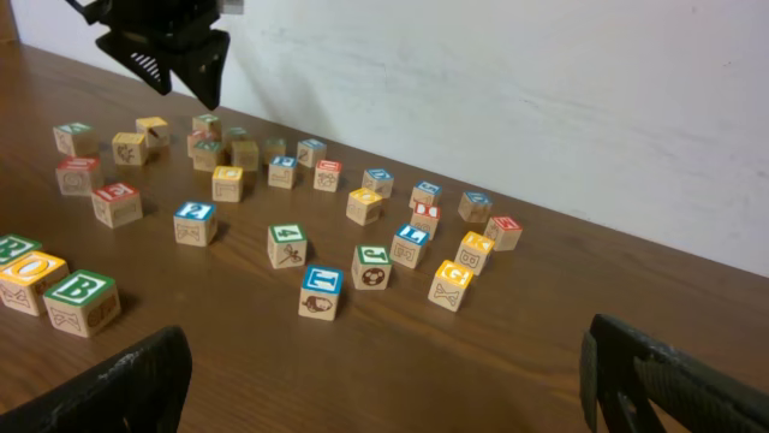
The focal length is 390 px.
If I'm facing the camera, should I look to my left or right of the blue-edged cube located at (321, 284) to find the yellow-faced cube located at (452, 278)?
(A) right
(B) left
(B)
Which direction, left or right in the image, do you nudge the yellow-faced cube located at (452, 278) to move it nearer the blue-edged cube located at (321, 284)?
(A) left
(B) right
(A)
